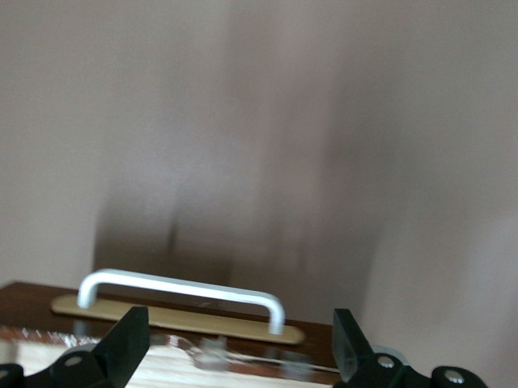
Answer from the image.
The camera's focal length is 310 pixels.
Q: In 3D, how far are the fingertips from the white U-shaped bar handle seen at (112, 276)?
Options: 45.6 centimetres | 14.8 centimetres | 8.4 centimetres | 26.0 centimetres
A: 14.8 centimetres
